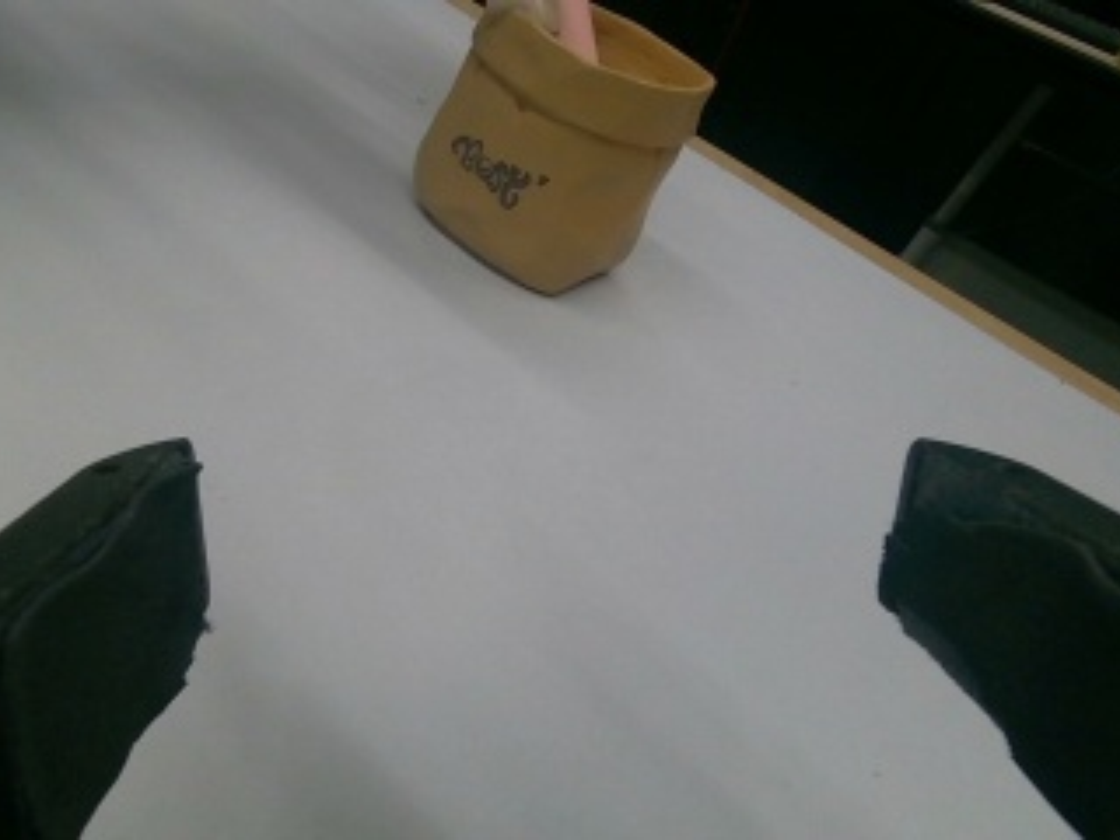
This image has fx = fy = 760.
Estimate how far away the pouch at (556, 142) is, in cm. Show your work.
Real size ~ 7.4 cm
Opposite edges: (453, 90), (653, 191)
Size in the image = sqrt((653 - 453)**2 + (191 - 90)**2) = 224 px
Distance from the camera = focal length * real size / size in the image = 760 * 7.4 / 224 = 25.1 cm
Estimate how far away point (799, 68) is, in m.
1.649
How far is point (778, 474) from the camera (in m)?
0.231
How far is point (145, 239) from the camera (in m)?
0.220
